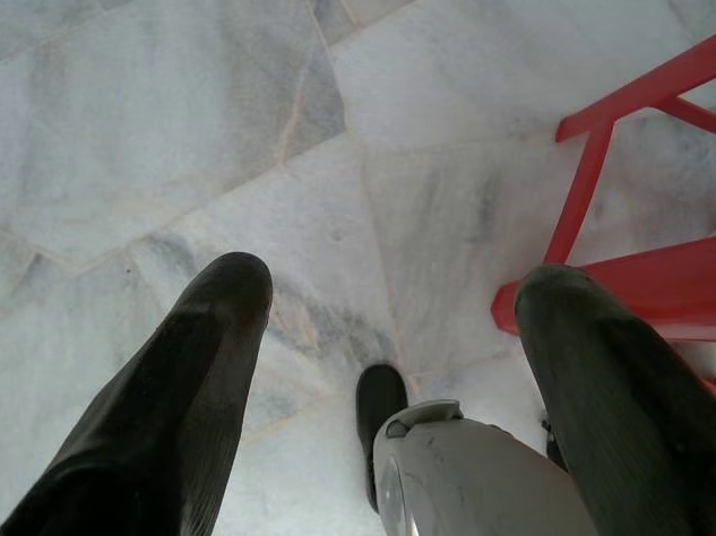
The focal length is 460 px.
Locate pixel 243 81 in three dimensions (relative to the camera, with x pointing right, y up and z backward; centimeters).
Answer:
(-16.1, 26.2, -64.8)

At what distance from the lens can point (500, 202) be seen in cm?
64.2

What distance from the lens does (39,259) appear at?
24.58 inches

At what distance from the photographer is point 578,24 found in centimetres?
67.3

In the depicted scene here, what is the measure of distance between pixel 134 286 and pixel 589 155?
60.5 centimetres

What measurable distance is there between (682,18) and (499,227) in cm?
43.0

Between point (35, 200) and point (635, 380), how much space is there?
2.470 feet

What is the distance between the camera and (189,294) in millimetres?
83

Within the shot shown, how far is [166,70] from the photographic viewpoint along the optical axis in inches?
25.57

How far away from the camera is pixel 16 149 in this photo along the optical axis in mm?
639

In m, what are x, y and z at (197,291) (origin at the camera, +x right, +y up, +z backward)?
(-0.029, -0.004, -0.083)

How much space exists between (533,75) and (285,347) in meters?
0.525

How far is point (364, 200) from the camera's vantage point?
0.637 metres

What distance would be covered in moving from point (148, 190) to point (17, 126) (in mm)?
208

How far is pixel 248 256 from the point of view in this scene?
106 mm

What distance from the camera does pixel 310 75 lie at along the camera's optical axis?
650 millimetres

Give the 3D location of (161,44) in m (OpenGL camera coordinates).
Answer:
(-0.280, 0.318, -0.653)

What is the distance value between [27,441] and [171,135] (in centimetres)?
45.1
